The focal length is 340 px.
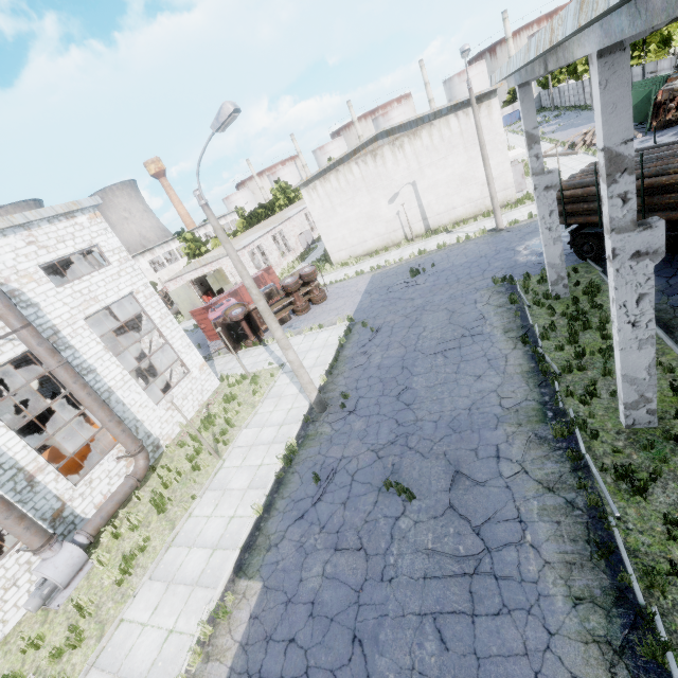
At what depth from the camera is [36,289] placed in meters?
13.4

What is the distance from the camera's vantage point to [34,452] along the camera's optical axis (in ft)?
40.1

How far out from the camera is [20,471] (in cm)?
1178

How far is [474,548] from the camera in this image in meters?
7.15

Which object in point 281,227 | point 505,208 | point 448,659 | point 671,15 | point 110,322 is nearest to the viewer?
point 671,15

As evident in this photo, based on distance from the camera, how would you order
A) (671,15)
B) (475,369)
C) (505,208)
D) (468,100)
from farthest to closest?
(505,208) → (468,100) → (475,369) → (671,15)

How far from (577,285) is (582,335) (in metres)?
3.42

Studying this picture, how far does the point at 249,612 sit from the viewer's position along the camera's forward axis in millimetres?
8078

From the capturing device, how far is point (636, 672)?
4984mm

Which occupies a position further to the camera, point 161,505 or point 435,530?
point 161,505

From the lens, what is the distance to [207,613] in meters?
8.49

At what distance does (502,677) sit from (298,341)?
56.5 ft

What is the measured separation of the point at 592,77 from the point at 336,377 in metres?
12.5

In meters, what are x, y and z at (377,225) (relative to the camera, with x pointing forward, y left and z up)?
(30.25, -3.45, 10.16)

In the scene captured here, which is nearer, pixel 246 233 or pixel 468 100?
pixel 468 100

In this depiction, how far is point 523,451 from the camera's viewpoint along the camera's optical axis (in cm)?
862

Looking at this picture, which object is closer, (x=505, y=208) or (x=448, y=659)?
(x=448, y=659)

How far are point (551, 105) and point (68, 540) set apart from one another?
10067 centimetres

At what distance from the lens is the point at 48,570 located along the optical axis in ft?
35.5

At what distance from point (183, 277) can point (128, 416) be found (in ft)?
94.9

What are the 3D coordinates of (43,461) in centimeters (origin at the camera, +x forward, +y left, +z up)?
(1241, 1080, -448)

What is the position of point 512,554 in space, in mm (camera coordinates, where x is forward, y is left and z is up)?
(6836, -3493, -4347)

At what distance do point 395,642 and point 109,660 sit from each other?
7.52m
